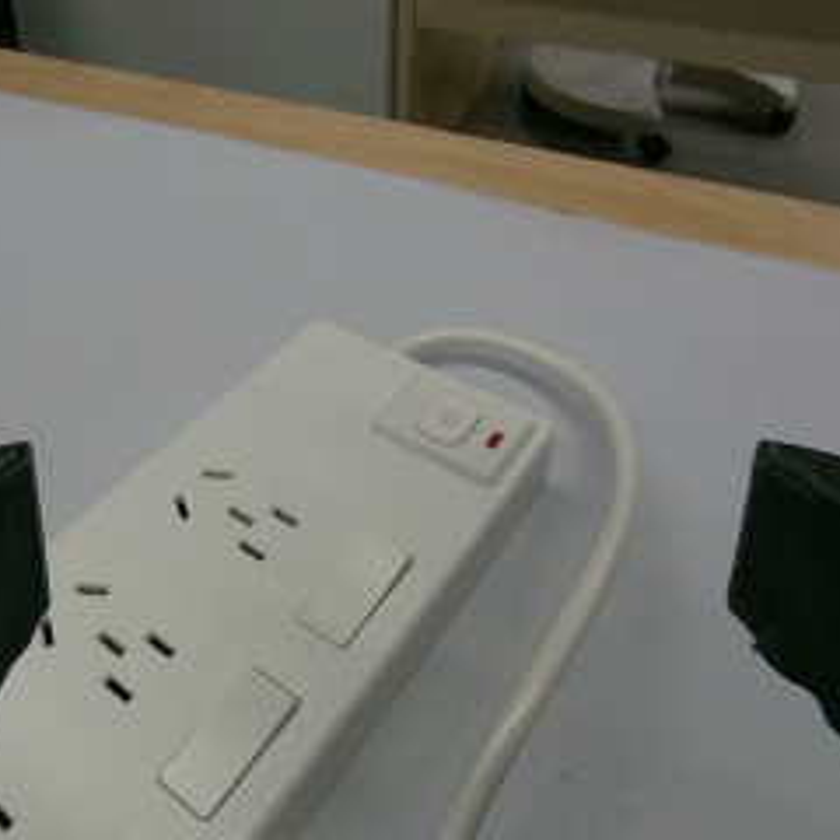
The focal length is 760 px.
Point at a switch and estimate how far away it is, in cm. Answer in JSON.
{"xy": [341, 607], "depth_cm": 17.2}
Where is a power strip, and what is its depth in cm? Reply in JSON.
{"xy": [264, 575], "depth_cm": 17.9}
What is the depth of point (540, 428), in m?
0.210
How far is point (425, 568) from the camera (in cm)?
18.0
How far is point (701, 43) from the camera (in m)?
1.186
